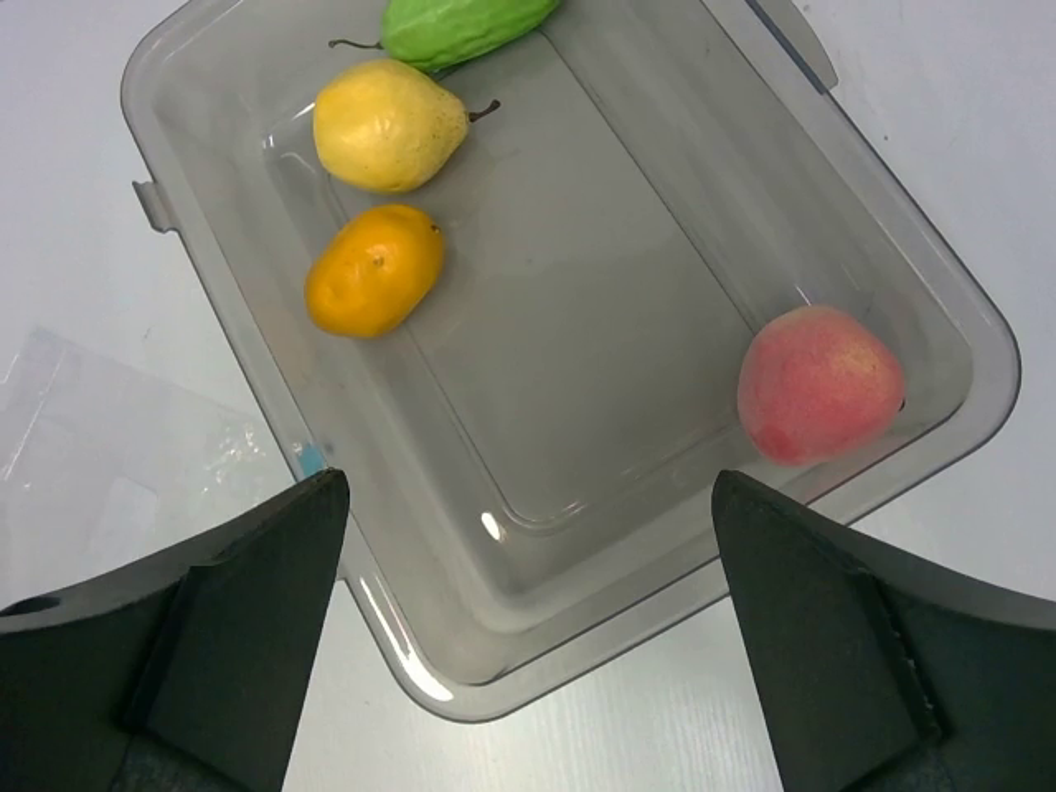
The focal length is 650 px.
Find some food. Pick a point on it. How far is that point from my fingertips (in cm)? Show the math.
Where the fingertips would meet: at (526, 487), depth ≈ 14.9 cm
Food: at (822, 388), depth ≈ 28.5 cm
Ahead = object depth - fingertip depth = 28.5 - 14.9 = 13.6 cm
Right of the fingertips ≈ 12.9 cm
Down from the fingertips ≈ -2.6 cm
Straight-line distance = √(ahead² + right² + down²) = √(13.6² + 12.9² + (-2.6)²) = 18.9 cm
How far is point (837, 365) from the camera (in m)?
0.284
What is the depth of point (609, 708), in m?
0.360
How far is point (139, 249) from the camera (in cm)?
46.1
